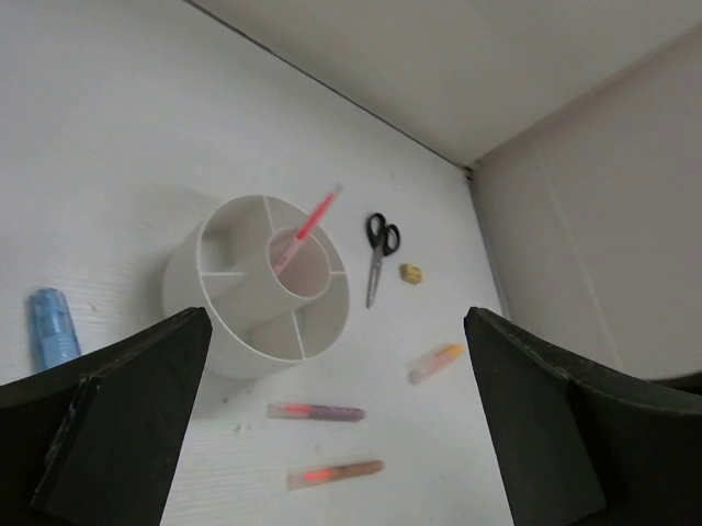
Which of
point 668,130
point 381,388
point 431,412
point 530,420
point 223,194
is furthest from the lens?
point 668,130

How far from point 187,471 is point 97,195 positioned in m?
0.240

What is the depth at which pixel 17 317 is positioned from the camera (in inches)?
11.53

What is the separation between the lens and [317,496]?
0.398m

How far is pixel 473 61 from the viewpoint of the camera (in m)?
0.695

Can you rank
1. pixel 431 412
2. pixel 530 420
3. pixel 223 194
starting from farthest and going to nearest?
pixel 431 412
pixel 223 194
pixel 530 420

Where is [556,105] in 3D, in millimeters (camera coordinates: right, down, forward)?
(385, -311, 810)

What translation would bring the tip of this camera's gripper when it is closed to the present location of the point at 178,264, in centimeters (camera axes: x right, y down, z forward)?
(-12.7, -2.0, 17.5)

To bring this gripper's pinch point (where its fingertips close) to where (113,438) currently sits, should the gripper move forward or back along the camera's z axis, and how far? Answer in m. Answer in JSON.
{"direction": "back", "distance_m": 0.058}

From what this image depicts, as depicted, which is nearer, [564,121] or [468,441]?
[468,441]

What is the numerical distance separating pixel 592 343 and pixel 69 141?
2.627 ft

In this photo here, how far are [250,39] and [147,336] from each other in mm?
614

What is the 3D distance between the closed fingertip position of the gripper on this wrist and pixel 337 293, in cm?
25.2

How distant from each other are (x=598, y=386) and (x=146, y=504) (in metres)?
0.106

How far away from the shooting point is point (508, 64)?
706 mm

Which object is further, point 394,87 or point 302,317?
point 394,87

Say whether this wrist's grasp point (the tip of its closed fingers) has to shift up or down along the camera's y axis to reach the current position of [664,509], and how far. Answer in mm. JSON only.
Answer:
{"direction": "down", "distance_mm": 18}

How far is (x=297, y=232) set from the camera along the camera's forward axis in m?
0.343

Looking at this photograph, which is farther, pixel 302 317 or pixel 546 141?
pixel 546 141

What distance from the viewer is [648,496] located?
62 mm

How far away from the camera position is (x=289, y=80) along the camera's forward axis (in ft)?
2.039

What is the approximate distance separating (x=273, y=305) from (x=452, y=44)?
1.782 feet

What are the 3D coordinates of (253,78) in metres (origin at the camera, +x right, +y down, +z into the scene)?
(-0.134, -0.255, 0.570)

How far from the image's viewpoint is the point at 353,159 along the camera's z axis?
2.155 feet

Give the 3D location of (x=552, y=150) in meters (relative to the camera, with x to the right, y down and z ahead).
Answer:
(0.402, -0.241, 0.866)

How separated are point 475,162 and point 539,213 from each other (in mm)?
201

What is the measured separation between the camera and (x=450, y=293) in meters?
0.703
